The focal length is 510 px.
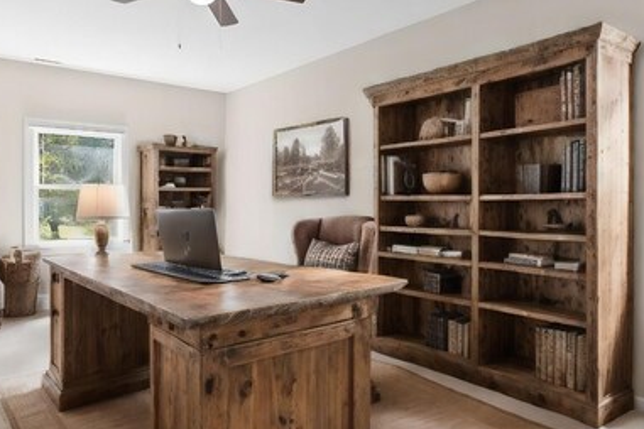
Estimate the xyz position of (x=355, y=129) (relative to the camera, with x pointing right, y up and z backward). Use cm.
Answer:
(32, 77, -461)

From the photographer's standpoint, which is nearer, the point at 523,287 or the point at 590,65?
the point at 590,65

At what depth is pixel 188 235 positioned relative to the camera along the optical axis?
2.39 meters

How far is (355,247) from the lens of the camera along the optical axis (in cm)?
400

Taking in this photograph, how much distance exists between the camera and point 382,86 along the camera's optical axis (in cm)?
375

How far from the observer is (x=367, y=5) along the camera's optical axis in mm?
3697

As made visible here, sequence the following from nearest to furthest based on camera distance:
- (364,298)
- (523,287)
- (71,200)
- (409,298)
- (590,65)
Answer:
(364,298), (590,65), (523,287), (409,298), (71,200)

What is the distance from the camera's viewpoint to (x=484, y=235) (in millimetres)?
3149

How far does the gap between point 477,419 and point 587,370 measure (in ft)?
2.06

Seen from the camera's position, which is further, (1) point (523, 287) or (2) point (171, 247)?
(1) point (523, 287)

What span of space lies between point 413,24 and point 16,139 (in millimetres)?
4124

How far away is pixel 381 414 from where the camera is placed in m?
2.74

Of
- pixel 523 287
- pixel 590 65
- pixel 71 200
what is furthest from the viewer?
pixel 71 200

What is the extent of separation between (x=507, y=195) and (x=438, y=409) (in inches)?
51.6

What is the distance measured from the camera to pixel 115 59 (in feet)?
17.2

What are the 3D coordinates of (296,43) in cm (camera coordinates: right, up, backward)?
(-22, 154, -459)

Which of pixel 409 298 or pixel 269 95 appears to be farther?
pixel 269 95

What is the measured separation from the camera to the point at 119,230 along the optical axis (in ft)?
19.6

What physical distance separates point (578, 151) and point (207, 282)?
80.6 inches

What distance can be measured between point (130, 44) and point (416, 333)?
3560 mm

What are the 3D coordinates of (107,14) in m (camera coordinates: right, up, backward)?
(-1.61, 1.52, -3.97)

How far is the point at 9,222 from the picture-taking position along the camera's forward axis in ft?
17.6

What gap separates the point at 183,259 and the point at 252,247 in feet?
11.9
